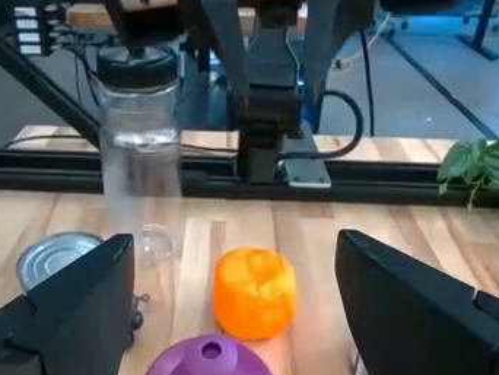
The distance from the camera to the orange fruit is 37.5 cm.
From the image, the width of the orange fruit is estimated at 6.4 cm.
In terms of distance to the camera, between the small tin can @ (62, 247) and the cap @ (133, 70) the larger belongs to the small tin can.
